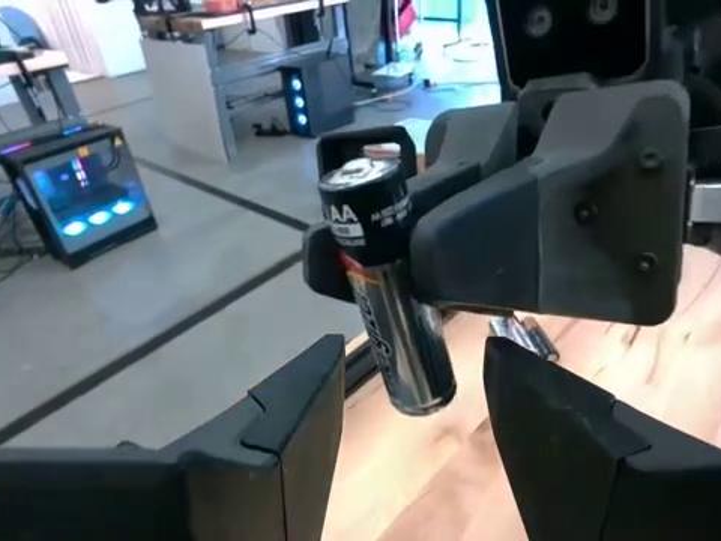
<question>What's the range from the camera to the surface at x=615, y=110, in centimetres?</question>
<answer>Approx. 11.4 centimetres.</answer>
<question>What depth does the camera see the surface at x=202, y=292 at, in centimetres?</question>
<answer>Approx. 202.8 centimetres.</answer>
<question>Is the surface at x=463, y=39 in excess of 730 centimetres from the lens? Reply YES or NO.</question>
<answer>NO.</answer>
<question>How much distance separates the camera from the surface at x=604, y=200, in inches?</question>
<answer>Approx. 4.6 inches.</answer>
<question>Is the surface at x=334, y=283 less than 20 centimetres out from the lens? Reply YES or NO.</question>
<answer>YES.</answer>
